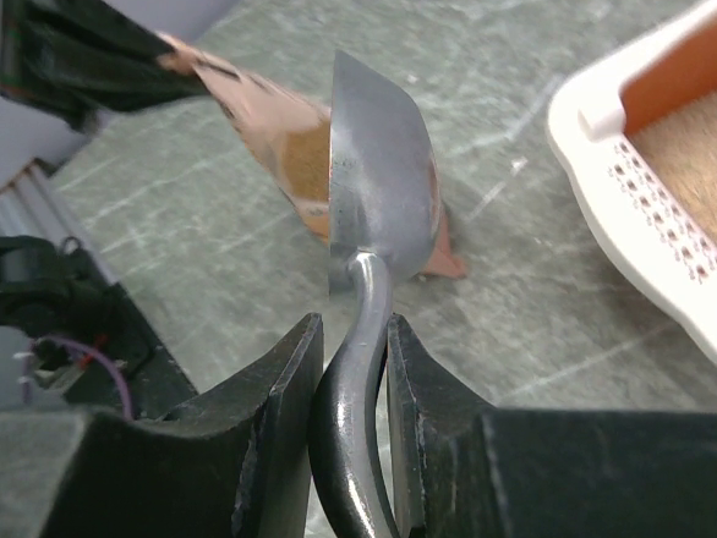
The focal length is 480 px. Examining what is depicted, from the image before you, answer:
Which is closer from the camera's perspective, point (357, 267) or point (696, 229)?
point (357, 267)

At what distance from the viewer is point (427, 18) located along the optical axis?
61.2 centimetres

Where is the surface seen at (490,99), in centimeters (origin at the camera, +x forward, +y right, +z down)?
(54.7, 15.2, -19.6)

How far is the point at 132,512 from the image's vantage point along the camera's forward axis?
0.138 ft

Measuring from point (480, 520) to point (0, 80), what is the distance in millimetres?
291

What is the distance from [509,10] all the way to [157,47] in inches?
18.38

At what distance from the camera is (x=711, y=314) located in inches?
12.43

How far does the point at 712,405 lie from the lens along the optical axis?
1.283 feet

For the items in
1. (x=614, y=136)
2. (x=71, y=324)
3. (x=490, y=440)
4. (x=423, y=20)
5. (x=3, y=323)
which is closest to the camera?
(x=490, y=440)

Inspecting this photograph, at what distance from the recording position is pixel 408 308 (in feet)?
1.611

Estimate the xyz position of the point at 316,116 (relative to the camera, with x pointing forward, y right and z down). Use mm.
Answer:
(310, -27, -98)

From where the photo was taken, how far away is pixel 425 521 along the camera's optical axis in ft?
0.213

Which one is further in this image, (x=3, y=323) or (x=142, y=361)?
(x=142, y=361)

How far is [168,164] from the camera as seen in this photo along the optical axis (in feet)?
2.128

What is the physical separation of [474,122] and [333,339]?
0.290 metres

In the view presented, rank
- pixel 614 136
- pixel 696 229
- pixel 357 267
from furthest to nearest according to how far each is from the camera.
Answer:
pixel 614 136, pixel 696 229, pixel 357 267

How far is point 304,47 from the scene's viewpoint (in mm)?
654

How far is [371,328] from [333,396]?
23mm

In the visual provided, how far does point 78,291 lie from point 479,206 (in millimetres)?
446

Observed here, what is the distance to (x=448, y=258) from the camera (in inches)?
18.88

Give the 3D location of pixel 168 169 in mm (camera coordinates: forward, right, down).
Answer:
(645, -254, -133)

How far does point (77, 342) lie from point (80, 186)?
0.244 meters
